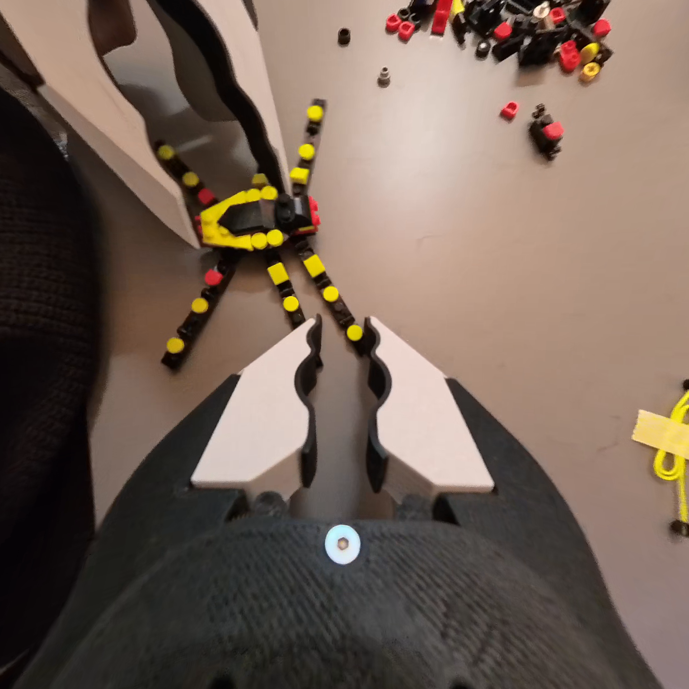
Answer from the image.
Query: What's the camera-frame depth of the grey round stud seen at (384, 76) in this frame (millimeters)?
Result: about 168mm
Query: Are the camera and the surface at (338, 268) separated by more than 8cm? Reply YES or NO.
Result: YES
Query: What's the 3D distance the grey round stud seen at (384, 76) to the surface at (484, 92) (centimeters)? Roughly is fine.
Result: about 6cm
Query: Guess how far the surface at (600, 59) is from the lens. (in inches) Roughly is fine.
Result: about 6in
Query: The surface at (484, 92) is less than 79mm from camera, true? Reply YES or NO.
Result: NO
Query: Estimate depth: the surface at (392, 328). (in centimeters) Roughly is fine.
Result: about 16cm
